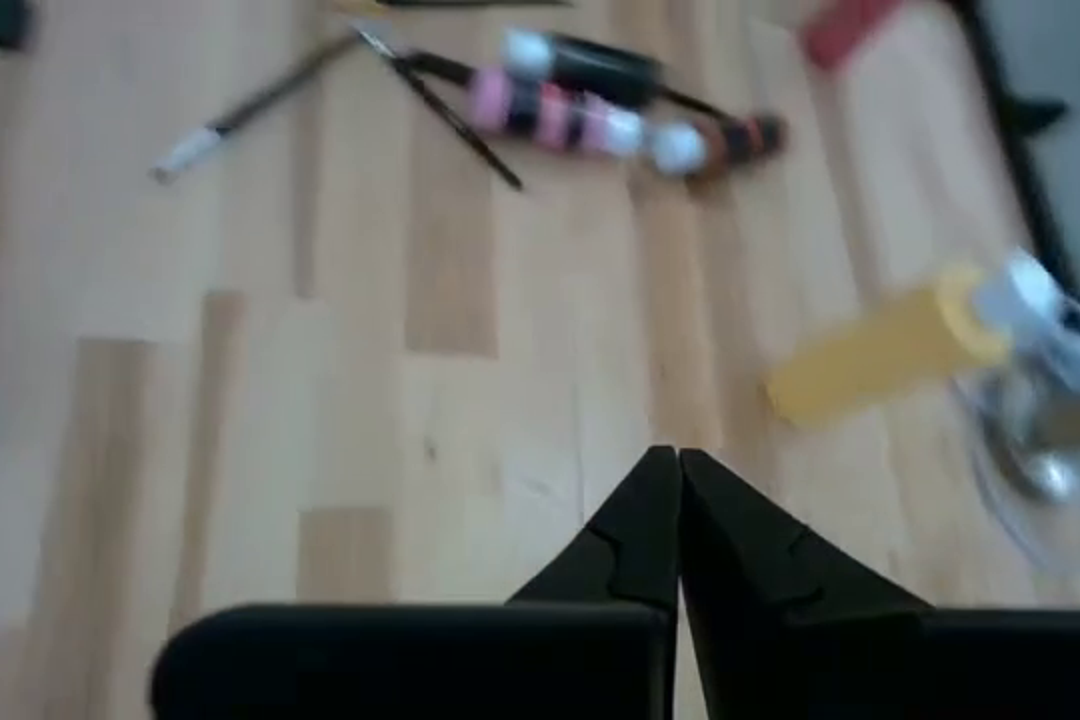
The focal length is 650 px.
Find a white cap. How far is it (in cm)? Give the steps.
Position in the image: (681, 153)
Endpoints: (653, 149), (707, 149)
Size in pixels = 707 - 653 = 54 px
Physical size ≈ 3.4 cm
Distance from the camera = focal length · physical size / size in pixels = 650 · 3.4 / 54 = 40.9 cm
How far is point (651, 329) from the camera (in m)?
0.385
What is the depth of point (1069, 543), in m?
0.475
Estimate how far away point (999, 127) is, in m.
0.619
